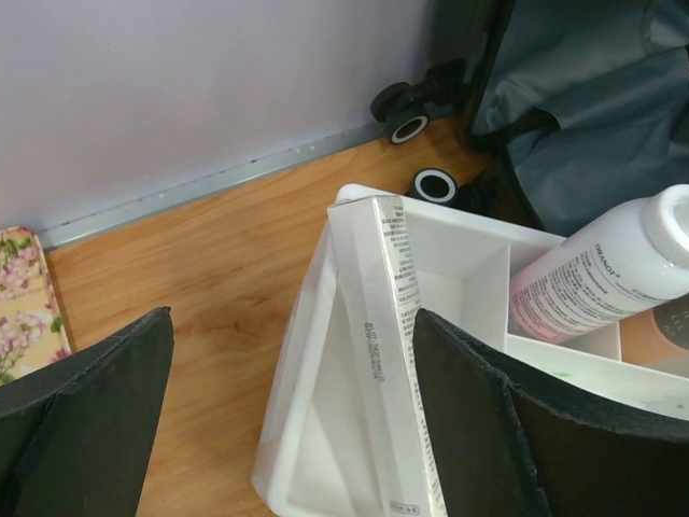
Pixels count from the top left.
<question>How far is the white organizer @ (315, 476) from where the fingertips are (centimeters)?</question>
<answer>13.8</answer>
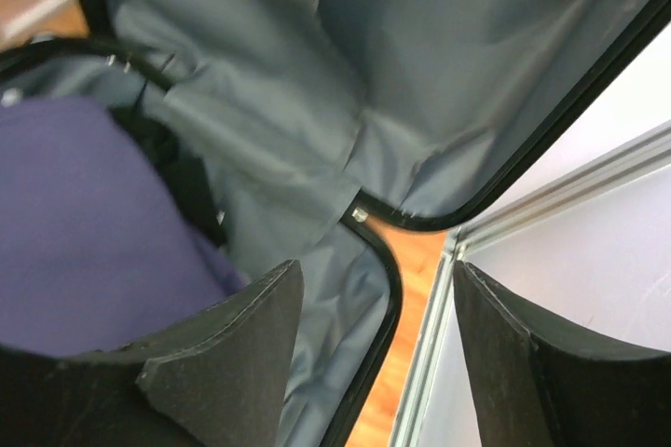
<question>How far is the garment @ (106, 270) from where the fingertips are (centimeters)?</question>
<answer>22.4</answer>
